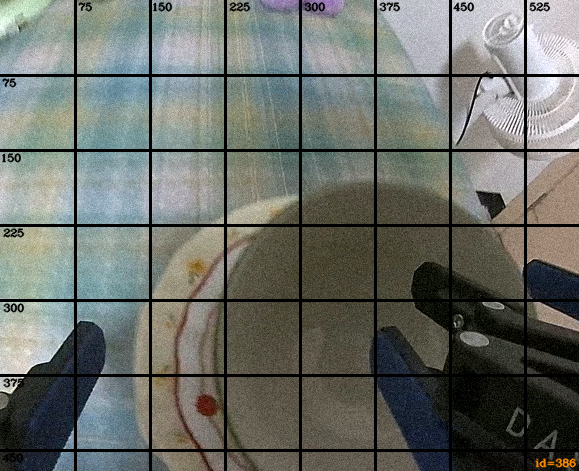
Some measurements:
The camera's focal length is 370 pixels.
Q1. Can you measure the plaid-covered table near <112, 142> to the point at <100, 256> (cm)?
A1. 10.6

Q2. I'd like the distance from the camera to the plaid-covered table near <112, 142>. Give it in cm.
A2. 28.0

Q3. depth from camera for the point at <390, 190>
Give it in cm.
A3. 14.4

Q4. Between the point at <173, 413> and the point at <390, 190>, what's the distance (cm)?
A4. 14.5

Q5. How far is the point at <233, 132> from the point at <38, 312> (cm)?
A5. 21.7

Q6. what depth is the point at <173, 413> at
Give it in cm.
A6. 16.3

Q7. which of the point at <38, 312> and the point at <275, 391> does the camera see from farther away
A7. point at <38, 312>

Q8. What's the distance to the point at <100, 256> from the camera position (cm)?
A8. 23.5

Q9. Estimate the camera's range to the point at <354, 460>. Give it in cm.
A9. 12.0

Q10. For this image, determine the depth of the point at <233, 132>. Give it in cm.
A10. 31.2

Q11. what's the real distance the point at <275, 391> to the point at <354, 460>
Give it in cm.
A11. 4.2

